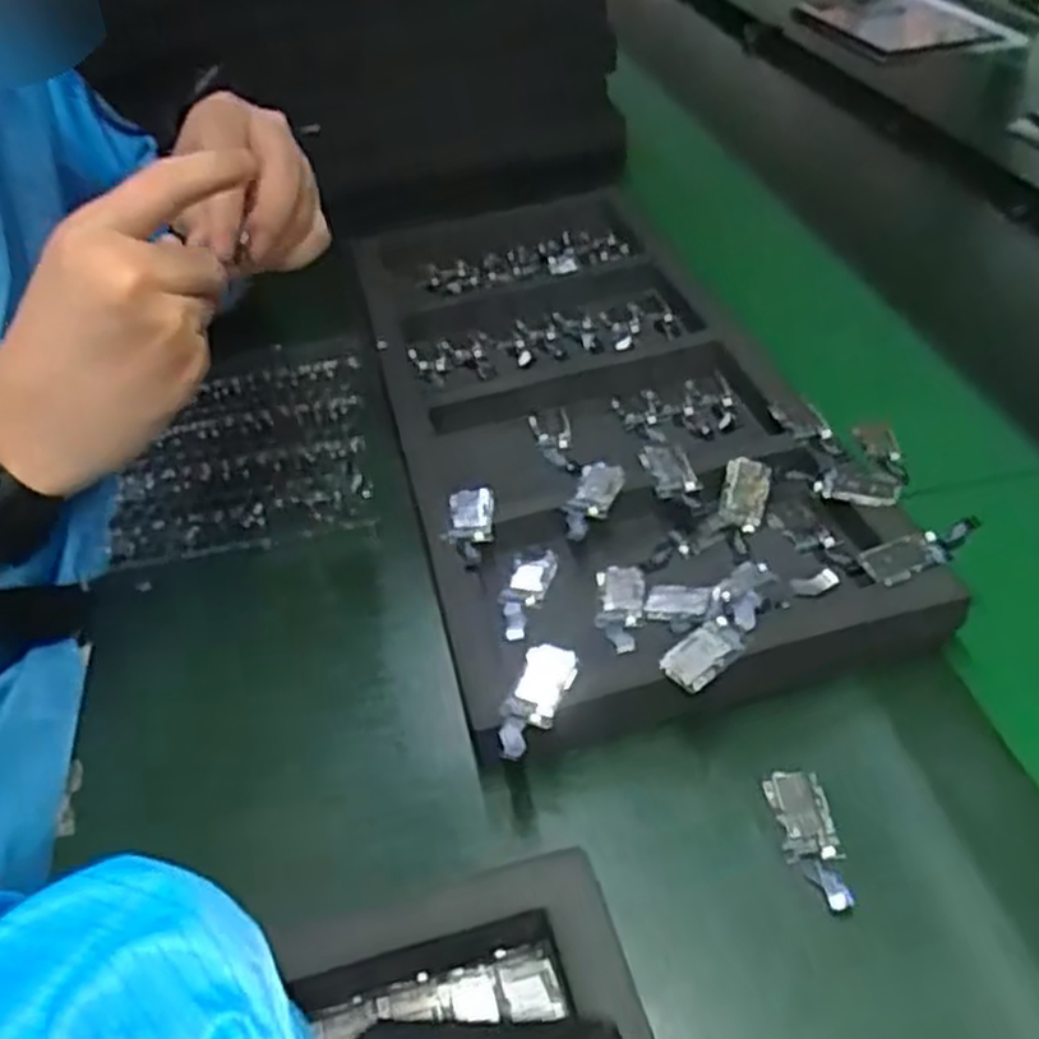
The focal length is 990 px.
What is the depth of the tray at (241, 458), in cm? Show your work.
Endpoints: (119, 488), (373, 488)
Actual size ≈ 15.9 cm
Size in the image = 373 − 119 = 254 px
Distance from the camera = focal length × actual size ÷ size in the image = 990 × 15.9 ÷ 254 = 62.0 cm
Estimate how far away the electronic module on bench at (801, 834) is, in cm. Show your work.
Endpoints: (785, 770), (838, 915)
Actual size ≈ 5.9 cm
Size in the image = √((838 − 785)² + (915 − 770)²) = 154 px
Distance from the camera = focal length × actual size ÷ size in the image = 990 × 5.9 ÷ 154 = 37.9 cm
